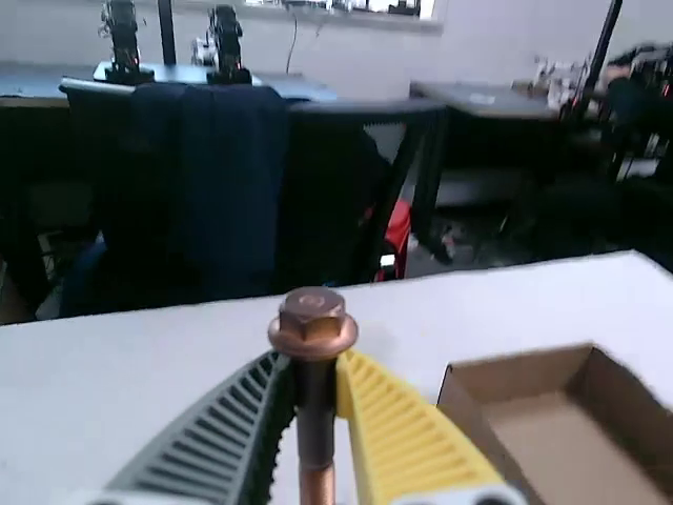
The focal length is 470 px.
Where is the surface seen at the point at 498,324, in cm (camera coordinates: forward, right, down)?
(47.9, 16.1, 7.1)

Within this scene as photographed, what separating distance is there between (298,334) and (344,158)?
0.633m

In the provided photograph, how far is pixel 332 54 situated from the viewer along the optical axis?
2113mm

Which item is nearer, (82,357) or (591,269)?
(82,357)

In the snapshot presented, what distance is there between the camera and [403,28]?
2156mm

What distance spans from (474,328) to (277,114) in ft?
1.150

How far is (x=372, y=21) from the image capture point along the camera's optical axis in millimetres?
2100

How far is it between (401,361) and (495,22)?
7.539ft

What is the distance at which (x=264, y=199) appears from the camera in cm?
62.0

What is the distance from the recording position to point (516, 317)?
49.0 cm

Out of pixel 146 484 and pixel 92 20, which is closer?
pixel 146 484

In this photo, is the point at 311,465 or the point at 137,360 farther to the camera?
the point at 137,360

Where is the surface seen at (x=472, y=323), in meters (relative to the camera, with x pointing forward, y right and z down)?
(0.478, 0.135, 0.070)

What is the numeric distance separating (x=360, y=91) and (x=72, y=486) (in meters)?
2.135

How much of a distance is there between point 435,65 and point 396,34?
25.2 centimetres

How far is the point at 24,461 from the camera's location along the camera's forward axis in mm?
341

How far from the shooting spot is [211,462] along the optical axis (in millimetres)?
80

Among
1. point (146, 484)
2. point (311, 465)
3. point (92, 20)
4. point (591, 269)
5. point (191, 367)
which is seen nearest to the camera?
point (146, 484)

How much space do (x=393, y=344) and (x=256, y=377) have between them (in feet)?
1.175

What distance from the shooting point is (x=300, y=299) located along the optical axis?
121 millimetres

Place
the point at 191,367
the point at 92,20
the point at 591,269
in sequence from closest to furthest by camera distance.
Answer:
the point at 191,367, the point at 591,269, the point at 92,20

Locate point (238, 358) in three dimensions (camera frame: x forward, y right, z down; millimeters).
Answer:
(425, -90, 93)

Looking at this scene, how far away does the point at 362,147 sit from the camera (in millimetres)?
726
